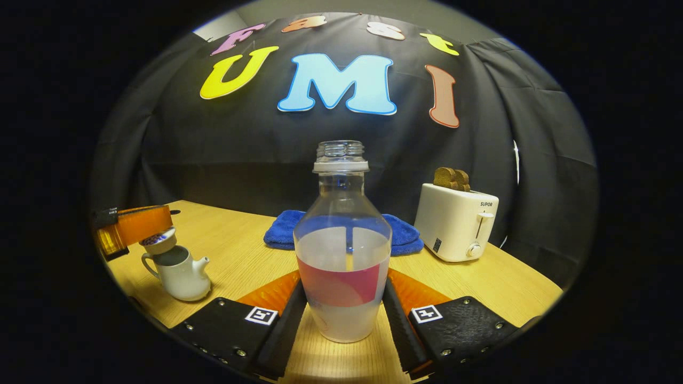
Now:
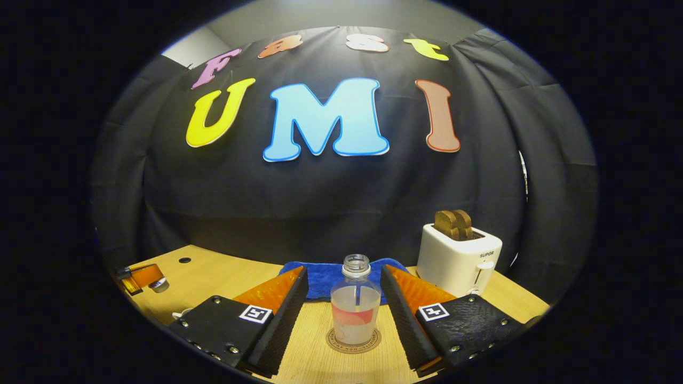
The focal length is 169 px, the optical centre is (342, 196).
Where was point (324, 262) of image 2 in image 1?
hidden
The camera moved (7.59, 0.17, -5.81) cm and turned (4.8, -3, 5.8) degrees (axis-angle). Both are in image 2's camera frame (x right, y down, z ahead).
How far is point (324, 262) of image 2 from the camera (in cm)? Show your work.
Match in image 1: hidden, so can't triangulate
Estimated depth ~ 41.5 cm
